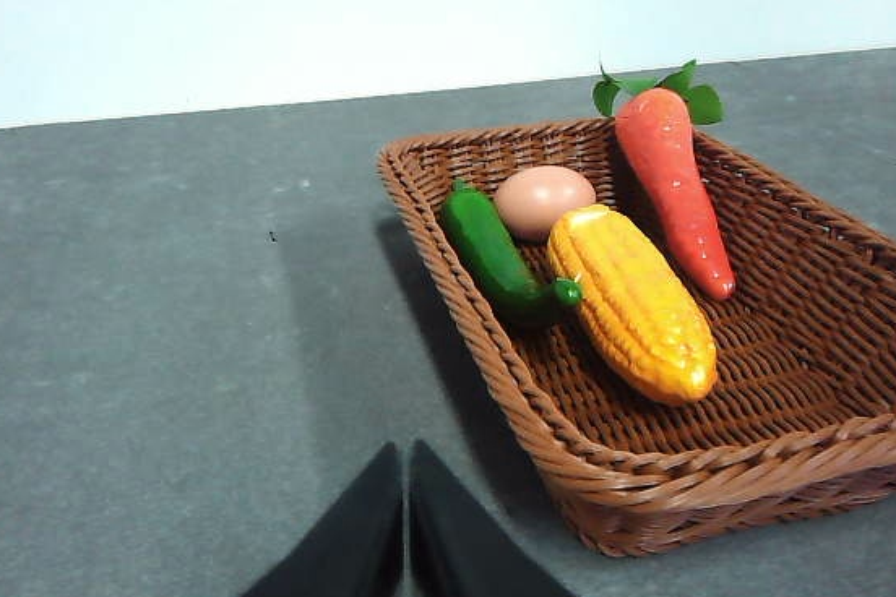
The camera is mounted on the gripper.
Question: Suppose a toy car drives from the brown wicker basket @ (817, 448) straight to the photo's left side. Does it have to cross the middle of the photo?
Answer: yes

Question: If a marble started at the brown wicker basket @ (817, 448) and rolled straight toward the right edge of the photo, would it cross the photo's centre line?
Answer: no

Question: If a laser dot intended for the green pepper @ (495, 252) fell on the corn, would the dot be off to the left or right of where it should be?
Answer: right

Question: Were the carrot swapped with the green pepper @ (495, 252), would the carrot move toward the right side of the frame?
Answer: no

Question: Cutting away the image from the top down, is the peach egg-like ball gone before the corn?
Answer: yes

